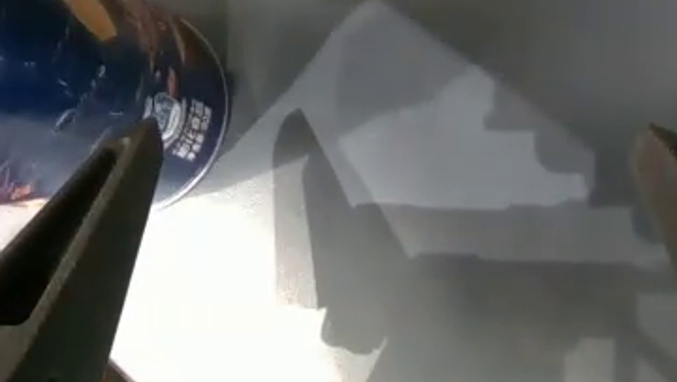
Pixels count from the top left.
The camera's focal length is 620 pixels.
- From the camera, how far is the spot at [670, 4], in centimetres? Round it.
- The z-distance from the camera to the spot at [670, 4] is 19 centimetres.
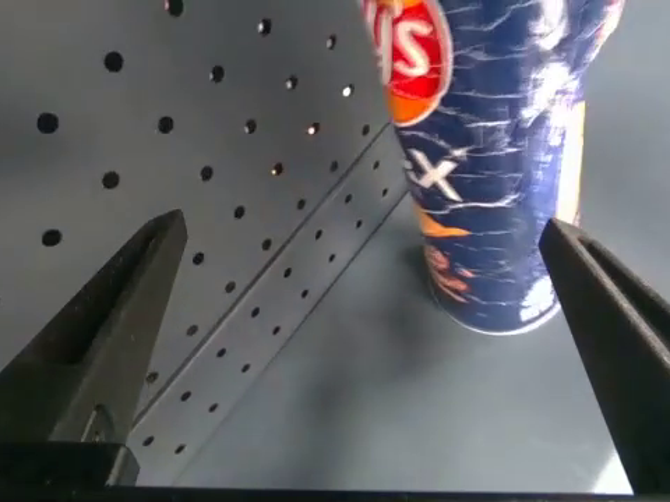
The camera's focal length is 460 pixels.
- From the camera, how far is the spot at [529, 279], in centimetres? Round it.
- The z-distance from the camera to the spot at [529, 279] is 19 centimetres.
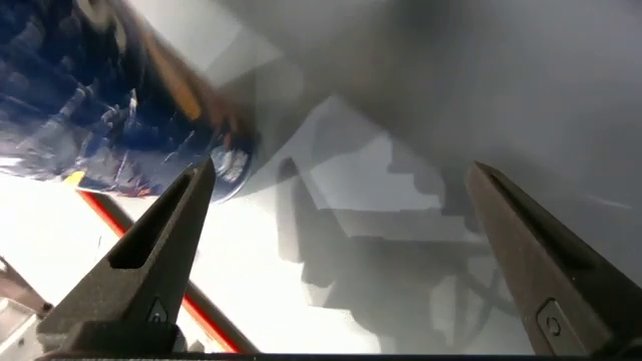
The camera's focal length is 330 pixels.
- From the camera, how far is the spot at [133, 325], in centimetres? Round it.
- The z-distance from the camera to the spot at [133, 325] is 7 centimetres.
